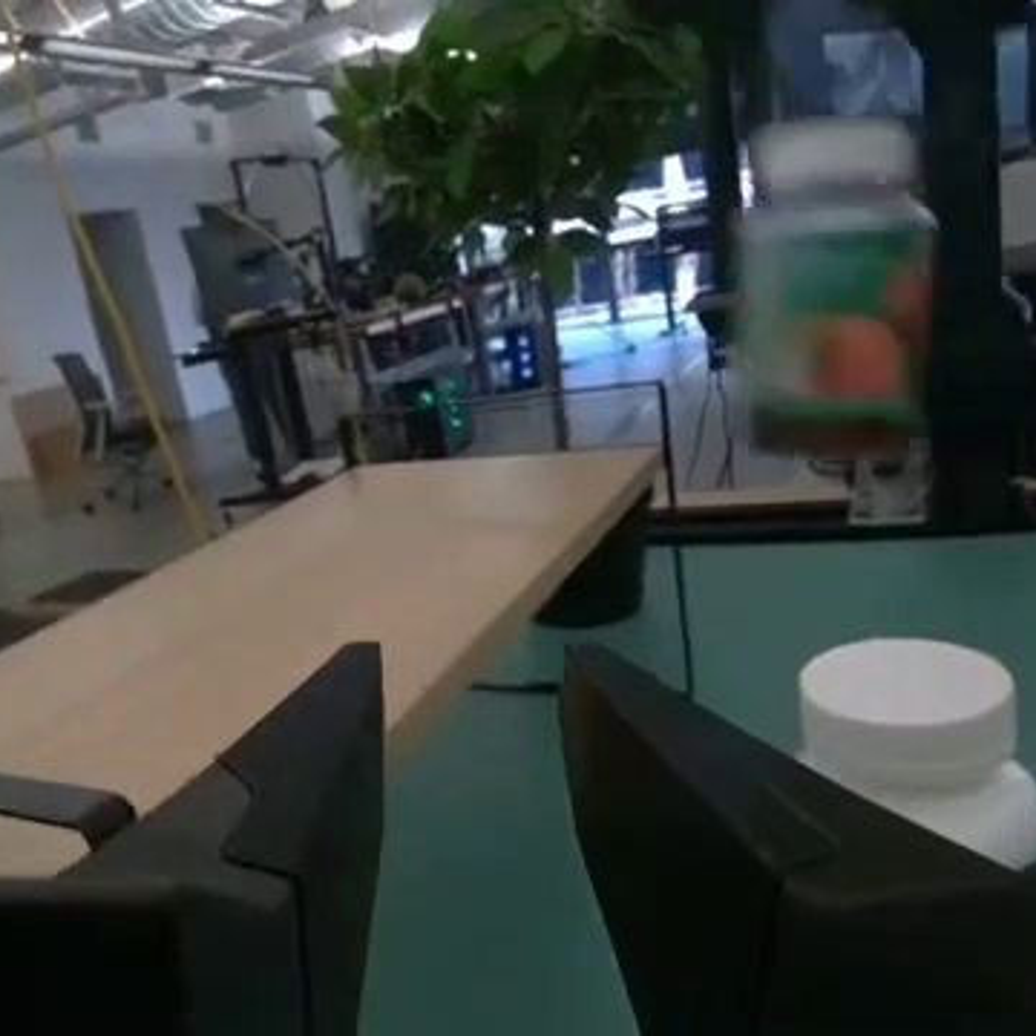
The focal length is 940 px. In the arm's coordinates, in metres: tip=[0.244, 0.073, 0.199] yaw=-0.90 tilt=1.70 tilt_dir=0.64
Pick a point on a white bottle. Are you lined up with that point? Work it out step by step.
White bottle: at (907, 700)
Going straight down, the gripper lands: below the picture
Error right in the picture ≈ 0.108 m
Error up in the picture ≈ 0.116 m
Picture right, in the arm's axes = (cos(yaw), sin(yaw)) = (cos(-0.90), sin(-0.90)) = (0.622, -0.783)
Picture up, in the arm's axes = (-sin(yaw), cos(yaw)) = (0.783, 0.622)
Move = error right × picture right + error up × picture up = 0.108 × (0.622, -0.783) + 0.116 × (0.783, 0.622) = (0.158, -0.012) m
New position = tip + move = (0.244, 0.073) + (0.158, -0.012) = (0.402, 0.061) m
Length of the move = √(0.158² + (-0.012)²) = 0.158 m
Lined up (within 0.02 m)? 0.158 ≥ 0.02, so no
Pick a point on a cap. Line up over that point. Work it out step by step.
Cap: at (812, 153)
Going straight down, the gripper lands: below the picture
Error right in the picture ≈ 0.156 m
Error up in the picture ≈ 0.241 m
Picture right, in the arm's axes = (cos(yaw), sin(yaw)) = (cos(-0.90), sin(-0.90)) = (0.622, -0.783)
Picture up, in the arm's axes = (-sin(yaw), cos(yaw)) = (0.783, 0.622)
Move = error right × picture right + error up × picture up = 0.156 × (0.622, -0.783) + 0.241 × (0.783, 0.622) = (0.286, 0.028) m
New position = tip + move = (0.244, 0.073) + (0.286, 0.028) = (0.530, 0.101) m
Length of the move = √(0.286² + 0.028²) = 0.287 m
Lined up before moving (within 0.02 m)? 0.287 ≥ 0.02, so no
